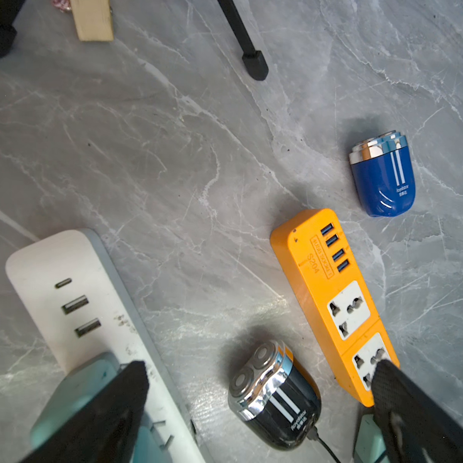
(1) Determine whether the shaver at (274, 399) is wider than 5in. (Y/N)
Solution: N
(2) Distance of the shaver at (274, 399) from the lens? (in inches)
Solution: 7.2
